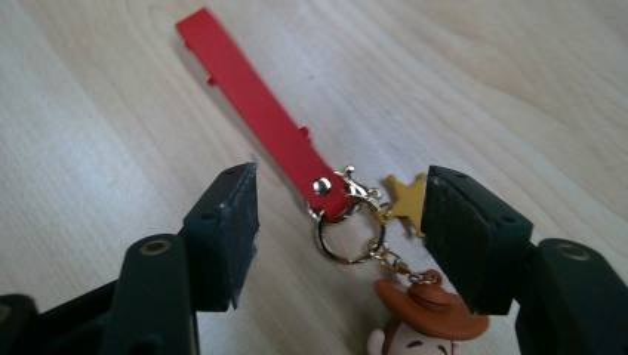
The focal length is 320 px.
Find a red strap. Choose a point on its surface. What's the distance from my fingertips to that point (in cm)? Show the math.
Where the fingertips would meet: at (338, 196), depth: about 11.2 cm
Red strap: at (211, 43), depth: about 14.1 cm
Forward = object depth - fingertip depth = 14.1 - 11.2 = 2.9 cm
Right of the fingertips: about -5.4 cm
Down from the fingertips: about -6.5 cm
Straight-line distance = sqrt(forward^2 + right^2 + down^2) = sqrt(2.9^2 + (-5.4)^2 + (-6.5)^2) = 8.9 cm
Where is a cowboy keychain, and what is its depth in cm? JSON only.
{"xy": [433, 321], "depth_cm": 11.2}
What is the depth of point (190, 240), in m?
0.070
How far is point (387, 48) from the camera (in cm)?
15.7
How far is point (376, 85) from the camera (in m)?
0.153
